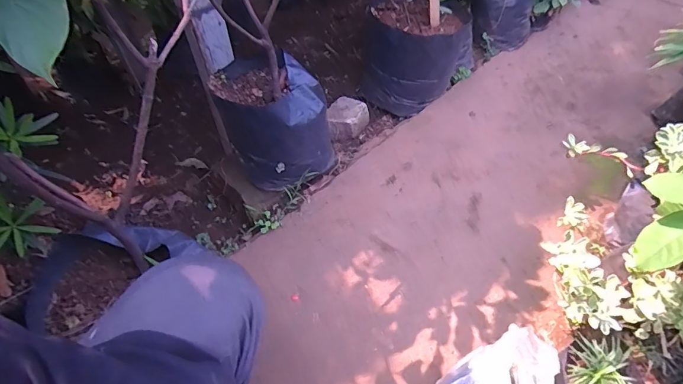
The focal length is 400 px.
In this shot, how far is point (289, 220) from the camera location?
0.87 metres

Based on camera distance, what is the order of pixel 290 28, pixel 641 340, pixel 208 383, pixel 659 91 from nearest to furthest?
pixel 208 383, pixel 641 340, pixel 659 91, pixel 290 28

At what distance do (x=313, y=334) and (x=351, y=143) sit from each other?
1.767 feet

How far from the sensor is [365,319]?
2.390 feet

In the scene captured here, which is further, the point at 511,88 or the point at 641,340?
the point at 511,88

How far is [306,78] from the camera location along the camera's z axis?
2.773 feet

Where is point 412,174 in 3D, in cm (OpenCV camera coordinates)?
(16.6, -4.1, 93.6)

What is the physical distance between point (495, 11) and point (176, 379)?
1236 mm

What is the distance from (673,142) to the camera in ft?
2.14

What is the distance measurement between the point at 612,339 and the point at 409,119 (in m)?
0.69

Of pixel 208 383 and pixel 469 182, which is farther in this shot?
pixel 469 182

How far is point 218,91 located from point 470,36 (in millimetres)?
776

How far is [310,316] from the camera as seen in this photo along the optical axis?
0.73 meters

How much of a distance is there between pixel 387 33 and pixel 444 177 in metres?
0.40

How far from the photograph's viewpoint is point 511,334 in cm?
53.8

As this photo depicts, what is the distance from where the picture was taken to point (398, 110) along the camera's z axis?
110.4 cm

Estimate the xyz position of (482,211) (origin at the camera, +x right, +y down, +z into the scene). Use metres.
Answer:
(0.305, 0.043, 0.860)

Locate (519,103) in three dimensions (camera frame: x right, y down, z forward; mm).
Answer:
(480, -238, 1070)

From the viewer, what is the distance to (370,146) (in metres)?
1.01

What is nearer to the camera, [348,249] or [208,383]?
[208,383]

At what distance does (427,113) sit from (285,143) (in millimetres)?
461

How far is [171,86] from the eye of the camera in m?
1.34

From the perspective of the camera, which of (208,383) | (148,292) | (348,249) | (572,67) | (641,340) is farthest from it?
(572,67)
